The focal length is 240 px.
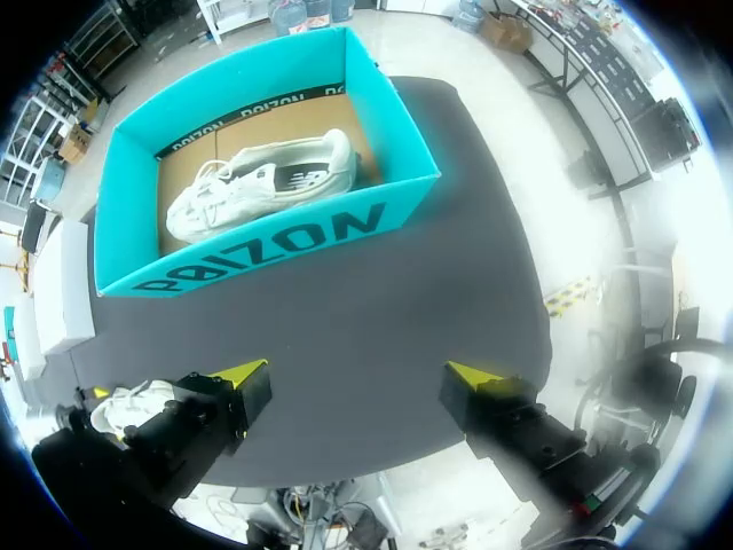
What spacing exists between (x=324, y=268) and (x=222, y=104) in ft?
1.091

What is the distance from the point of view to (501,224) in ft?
1.144

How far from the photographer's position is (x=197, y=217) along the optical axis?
0.255 meters

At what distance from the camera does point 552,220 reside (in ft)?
3.911

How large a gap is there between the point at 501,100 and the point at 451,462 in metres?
2.529

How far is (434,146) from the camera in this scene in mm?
354

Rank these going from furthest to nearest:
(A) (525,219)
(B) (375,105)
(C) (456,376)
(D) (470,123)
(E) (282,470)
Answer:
1. (A) (525,219)
2. (D) (470,123)
3. (E) (282,470)
4. (B) (375,105)
5. (C) (456,376)

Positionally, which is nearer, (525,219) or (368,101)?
(368,101)

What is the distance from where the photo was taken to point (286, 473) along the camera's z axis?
0.991 ft

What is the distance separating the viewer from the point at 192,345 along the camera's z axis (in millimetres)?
312

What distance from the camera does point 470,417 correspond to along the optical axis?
79mm

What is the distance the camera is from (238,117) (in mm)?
325

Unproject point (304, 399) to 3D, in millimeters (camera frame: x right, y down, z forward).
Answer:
(-81, 180, 315)

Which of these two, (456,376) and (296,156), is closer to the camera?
(456,376)

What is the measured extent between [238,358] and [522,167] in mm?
1754

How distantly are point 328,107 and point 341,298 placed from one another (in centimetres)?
32.5

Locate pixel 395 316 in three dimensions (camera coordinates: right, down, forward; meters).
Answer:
(0.050, 0.056, 0.330)

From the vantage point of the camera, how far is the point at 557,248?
118.2 cm

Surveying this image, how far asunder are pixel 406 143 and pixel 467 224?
18.5 cm

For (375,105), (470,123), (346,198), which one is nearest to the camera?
(346,198)

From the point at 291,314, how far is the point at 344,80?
39.6 centimetres

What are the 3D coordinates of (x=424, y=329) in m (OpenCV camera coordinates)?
(0.093, 0.076, 0.331)

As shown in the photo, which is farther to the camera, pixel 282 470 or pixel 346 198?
pixel 282 470
